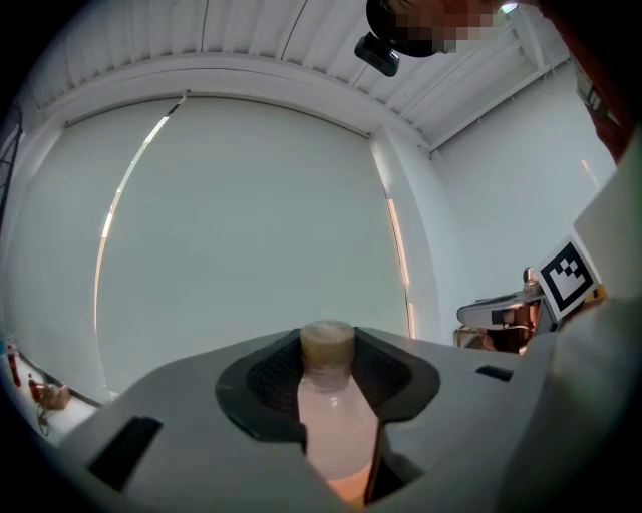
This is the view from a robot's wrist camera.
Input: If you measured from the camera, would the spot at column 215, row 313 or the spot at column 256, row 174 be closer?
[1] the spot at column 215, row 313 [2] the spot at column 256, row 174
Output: [1] the spot at column 215, row 313
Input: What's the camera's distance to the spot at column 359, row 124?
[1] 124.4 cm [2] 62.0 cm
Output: [1] 124.4 cm
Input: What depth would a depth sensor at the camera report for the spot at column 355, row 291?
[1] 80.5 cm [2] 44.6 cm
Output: [1] 80.5 cm
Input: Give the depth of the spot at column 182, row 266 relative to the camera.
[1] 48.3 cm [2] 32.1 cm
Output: [1] 48.3 cm
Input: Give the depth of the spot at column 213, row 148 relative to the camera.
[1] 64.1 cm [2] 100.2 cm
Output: [1] 64.1 cm
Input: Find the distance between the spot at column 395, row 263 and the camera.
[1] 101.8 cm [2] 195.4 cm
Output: [1] 101.8 cm
